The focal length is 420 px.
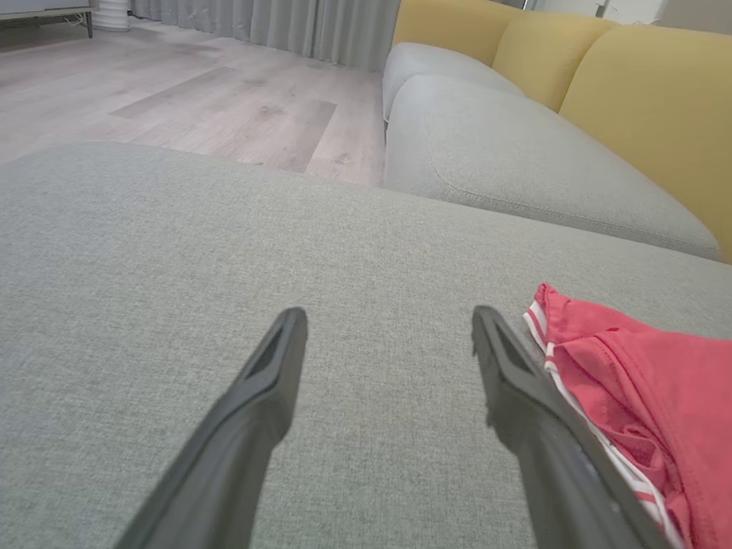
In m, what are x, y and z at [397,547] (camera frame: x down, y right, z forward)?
(0.110, 0.013, 0.162)

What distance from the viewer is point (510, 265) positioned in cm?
34.5

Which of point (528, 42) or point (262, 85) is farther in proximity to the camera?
point (262, 85)

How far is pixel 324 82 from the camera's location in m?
2.687

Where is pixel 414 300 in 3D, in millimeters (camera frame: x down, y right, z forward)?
(18, 33, 281)

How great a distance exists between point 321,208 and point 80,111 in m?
1.541

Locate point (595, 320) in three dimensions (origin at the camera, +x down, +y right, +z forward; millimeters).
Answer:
(29, 143, 250)

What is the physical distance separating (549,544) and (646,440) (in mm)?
165

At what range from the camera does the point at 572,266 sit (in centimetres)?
36.5

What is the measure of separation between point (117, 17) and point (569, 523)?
352.0 centimetres

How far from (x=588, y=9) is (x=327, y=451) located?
2.686 m

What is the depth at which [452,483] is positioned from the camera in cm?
18.5

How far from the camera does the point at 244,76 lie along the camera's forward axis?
7.802 ft

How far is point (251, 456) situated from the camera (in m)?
0.070

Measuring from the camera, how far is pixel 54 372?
0.196 m

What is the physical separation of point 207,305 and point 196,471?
19.8cm

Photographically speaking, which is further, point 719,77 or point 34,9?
point 34,9

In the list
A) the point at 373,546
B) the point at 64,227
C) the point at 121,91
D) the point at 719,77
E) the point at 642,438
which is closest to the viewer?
the point at 373,546

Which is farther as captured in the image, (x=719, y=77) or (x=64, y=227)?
(x=719, y=77)

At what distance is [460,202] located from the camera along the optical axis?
64.6cm

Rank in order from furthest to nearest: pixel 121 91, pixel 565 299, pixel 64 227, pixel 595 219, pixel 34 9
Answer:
1. pixel 34 9
2. pixel 121 91
3. pixel 595 219
4. pixel 64 227
5. pixel 565 299

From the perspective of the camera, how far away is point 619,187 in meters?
0.724

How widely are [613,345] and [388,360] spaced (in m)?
0.132
